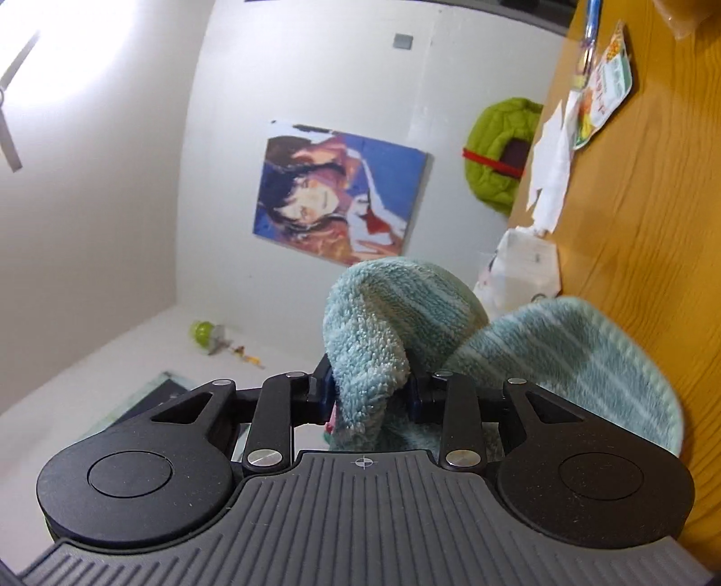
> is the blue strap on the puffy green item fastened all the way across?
The strap on the green item is red, not blue.
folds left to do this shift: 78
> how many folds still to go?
78 folds
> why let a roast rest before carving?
Resting lets the juices settle back into the meat so less runs out when you cut it.
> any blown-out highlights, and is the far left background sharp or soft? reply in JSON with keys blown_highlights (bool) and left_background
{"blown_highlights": true, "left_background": "soft"}
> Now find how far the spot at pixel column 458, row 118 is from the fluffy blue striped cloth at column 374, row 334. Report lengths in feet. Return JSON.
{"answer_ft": 5.2}
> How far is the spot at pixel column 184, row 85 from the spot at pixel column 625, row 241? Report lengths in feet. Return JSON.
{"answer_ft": 7.7}
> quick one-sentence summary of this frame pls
A black gripper holds a pale blue-green striped cloth beside a wooden surface with a packet and white scraps on it, with a colorful picture on the white wall behind.
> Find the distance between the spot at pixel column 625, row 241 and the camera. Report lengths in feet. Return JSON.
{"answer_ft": 0.6}
